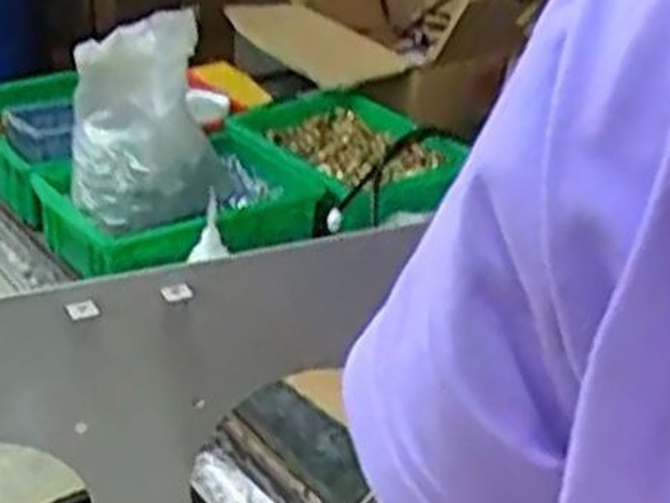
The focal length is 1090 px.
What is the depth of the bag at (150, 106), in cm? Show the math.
Endpoints: (152, 13), (152, 227)
Actual size ≈ 19.8 cm
Apparent size = 227 - 13 = 214 px
Distance = focal length * actual size / apparent size = 1090 * 19.8 / 214 = 100.9 cm
